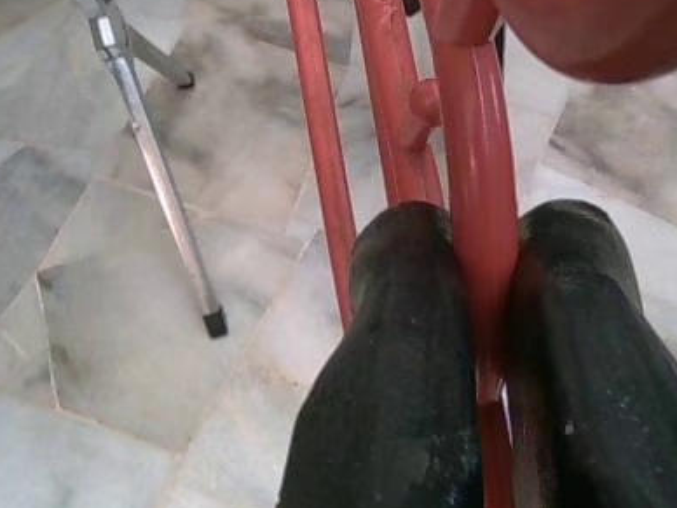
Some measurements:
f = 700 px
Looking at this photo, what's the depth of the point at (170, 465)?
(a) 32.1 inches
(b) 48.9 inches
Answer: (a) 32.1 inches
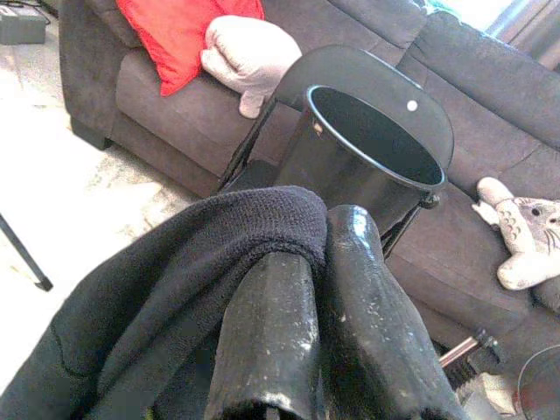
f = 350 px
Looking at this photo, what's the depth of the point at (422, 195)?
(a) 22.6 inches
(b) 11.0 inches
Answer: (a) 22.6 inches
